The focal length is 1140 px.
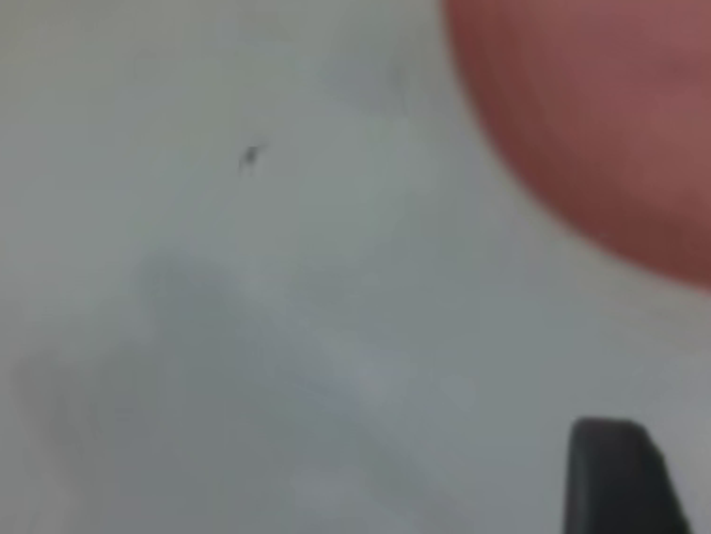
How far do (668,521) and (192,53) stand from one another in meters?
0.35

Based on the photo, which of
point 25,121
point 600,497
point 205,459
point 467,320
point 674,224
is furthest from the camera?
point 25,121

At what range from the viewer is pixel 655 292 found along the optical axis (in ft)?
1.08

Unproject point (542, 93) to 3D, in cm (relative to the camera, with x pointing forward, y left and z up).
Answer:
(34.4, -5.6, 5.3)

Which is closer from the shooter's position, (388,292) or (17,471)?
(388,292)

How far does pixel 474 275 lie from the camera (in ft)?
1.18

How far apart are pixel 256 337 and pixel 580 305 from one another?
12.2 cm

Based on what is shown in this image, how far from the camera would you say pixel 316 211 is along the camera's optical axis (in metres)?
0.39

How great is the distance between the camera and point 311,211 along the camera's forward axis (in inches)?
15.54

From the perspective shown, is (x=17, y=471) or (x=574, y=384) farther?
(x=17, y=471)

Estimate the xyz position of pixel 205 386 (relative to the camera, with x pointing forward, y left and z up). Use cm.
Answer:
(42.0, 5.5, -4.4)

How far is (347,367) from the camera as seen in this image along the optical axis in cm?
38.6

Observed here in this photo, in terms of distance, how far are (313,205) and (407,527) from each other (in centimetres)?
11.1

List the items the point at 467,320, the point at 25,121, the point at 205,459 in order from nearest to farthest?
the point at 467,320 < the point at 205,459 < the point at 25,121

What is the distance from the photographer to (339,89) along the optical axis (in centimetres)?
38.9

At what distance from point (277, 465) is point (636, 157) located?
6.50 inches

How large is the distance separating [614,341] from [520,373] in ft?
0.10

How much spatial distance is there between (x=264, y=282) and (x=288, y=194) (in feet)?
0.11

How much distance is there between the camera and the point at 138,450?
43.8 cm

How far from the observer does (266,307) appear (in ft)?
1.33

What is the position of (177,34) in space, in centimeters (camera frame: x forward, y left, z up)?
(42.8, 6.7, 8.8)

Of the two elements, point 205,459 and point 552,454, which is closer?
point 552,454

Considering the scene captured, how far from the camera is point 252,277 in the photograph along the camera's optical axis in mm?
408
